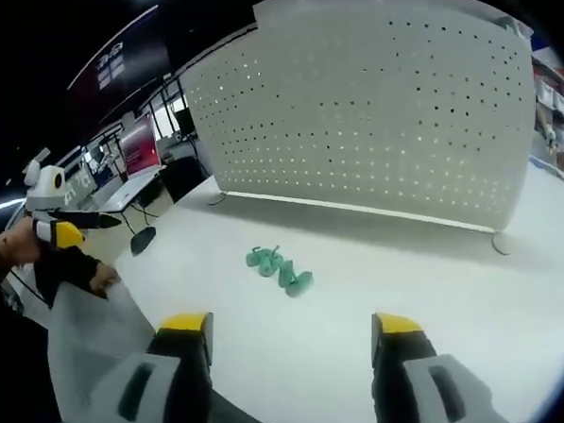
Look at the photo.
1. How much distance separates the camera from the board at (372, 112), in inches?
Approx. 9.9 inches.
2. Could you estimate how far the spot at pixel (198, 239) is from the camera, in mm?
Approx. 422 millimeters.
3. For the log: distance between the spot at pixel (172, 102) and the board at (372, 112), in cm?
Approx. 620.0 centimeters.
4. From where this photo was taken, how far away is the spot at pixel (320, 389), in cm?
Approx. 14.4 centimeters.
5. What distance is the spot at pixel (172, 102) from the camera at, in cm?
Approx. 452.4 centimeters.
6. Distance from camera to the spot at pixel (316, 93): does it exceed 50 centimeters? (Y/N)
N.
